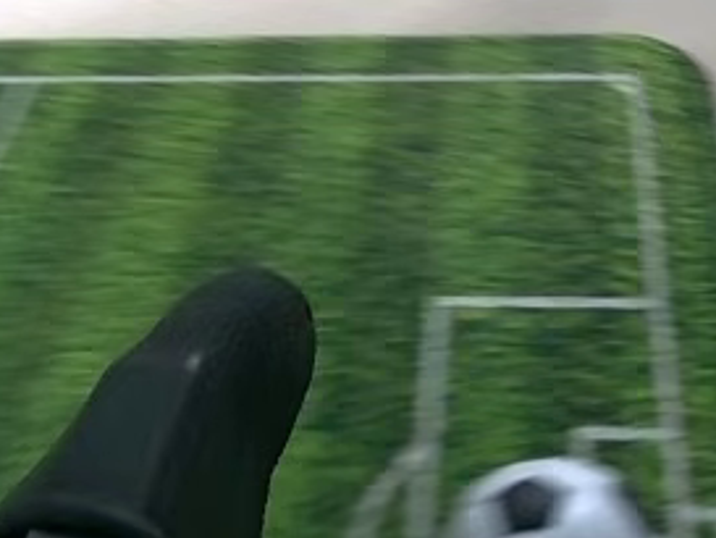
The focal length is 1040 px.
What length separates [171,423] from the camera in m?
0.075

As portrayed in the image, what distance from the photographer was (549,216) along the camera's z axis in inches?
6.29

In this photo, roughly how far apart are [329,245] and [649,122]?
0.058 meters

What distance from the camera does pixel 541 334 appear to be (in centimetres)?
14.4

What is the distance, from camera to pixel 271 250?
16.6 cm

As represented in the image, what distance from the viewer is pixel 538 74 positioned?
0.608 ft

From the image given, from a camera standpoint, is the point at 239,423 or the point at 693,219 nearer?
the point at 239,423

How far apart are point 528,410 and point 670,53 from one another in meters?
0.083

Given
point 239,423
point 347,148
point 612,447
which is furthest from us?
point 347,148

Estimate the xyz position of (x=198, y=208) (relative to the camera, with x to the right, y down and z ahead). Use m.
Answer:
(-0.026, -0.010, 0.176)

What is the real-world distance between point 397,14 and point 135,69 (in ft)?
0.173

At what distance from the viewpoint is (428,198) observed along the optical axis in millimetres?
168

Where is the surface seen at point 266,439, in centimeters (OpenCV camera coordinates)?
(-0.9, 1.7, 10.2)

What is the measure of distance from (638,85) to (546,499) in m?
0.094

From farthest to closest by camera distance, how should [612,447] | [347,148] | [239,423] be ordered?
[347,148] → [612,447] → [239,423]

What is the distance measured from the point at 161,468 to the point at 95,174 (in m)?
0.125

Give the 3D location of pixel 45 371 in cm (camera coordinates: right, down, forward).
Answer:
(-4.5, 1.5, 15.7)

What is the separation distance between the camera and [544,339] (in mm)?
144

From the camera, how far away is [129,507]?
67 millimetres

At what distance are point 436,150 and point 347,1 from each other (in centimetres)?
5.4

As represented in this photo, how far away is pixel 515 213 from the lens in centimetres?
16.2

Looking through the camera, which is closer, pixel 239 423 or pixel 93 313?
pixel 239 423

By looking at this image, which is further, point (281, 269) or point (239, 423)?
point (281, 269)
